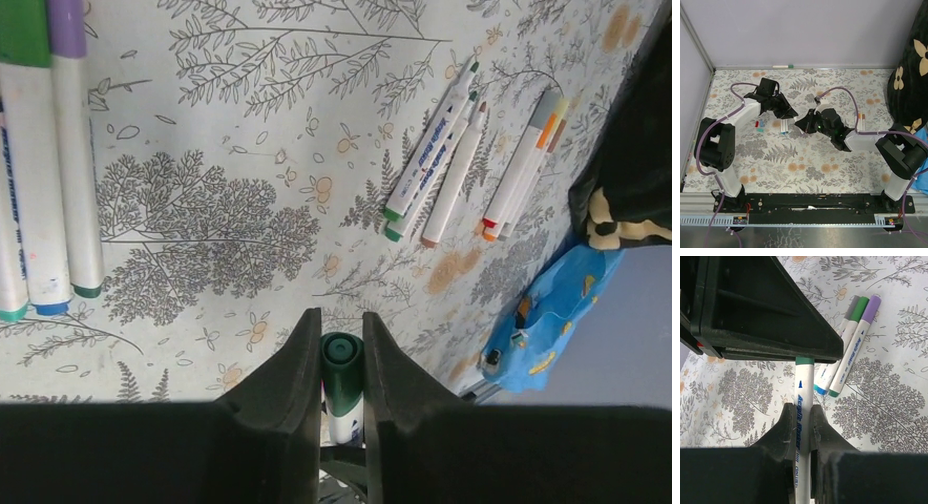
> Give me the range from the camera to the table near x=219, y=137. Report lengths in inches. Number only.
7.8
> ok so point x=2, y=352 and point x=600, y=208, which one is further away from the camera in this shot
point x=600, y=208
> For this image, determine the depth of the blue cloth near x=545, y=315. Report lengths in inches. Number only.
22.8
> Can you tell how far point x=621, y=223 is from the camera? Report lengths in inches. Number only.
21.3
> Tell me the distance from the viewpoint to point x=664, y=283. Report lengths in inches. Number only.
25.2
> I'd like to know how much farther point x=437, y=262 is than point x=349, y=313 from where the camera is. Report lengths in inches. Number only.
2.1
